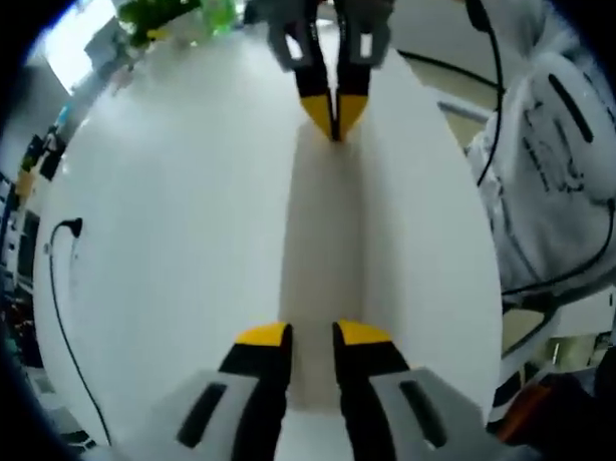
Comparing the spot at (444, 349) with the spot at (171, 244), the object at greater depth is the spot at (171, 244).
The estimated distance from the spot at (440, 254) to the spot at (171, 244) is 25 cm.
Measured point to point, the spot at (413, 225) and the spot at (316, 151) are 12 cm apart.
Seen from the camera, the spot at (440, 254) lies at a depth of 16 cm.
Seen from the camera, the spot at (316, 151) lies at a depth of 20 cm.
